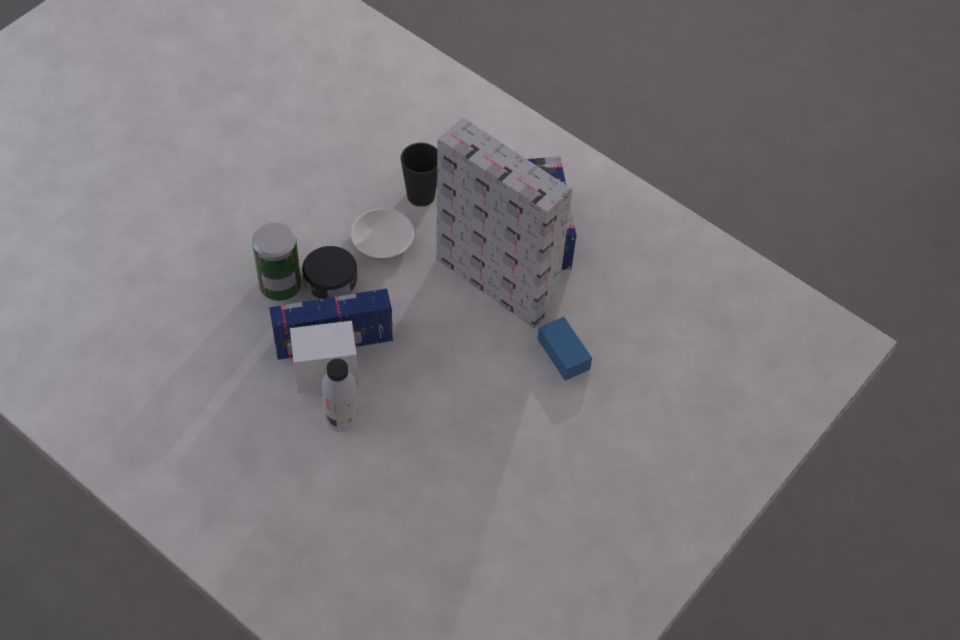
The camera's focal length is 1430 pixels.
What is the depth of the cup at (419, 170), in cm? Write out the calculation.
True size ≈ 10.2 cm
Endpoints: (419, 143), (419, 206)
Size in the image = 206 - 143 = 63 px
Depth = focal length · true size / size in the image = 1430 · 10.2 / 63 = 231.5 cm
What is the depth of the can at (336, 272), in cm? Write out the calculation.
True size ≈ 8.3 cm
Endpoints: (302, 272), (356, 272)
Size in the image = 356 - 302 = 54 px
Depth = focal length · true size / size in the image = 1430 · 8.3 / 54 = 219.8 cm
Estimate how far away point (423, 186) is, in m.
2.283
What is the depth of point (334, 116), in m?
2.439
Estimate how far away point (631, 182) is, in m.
2.379
